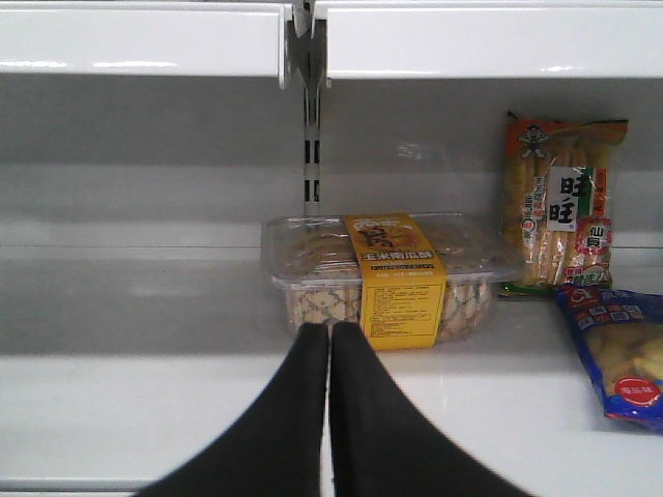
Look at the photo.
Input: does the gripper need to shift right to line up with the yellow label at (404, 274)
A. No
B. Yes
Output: B.
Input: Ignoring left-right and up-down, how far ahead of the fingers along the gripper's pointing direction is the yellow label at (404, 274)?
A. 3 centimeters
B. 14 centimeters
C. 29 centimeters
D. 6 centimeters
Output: C.
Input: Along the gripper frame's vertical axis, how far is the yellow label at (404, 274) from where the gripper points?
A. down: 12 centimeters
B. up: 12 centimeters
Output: A.
